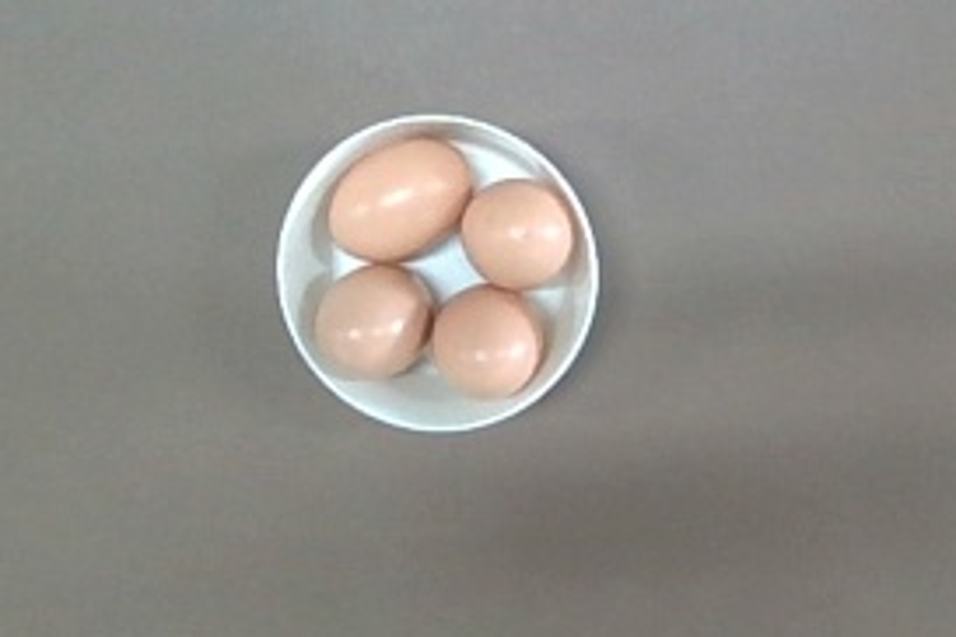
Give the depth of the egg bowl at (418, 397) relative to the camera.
52.3 cm
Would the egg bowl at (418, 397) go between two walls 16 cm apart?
yes
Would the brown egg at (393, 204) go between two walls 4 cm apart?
no
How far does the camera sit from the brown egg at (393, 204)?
50.7 cm
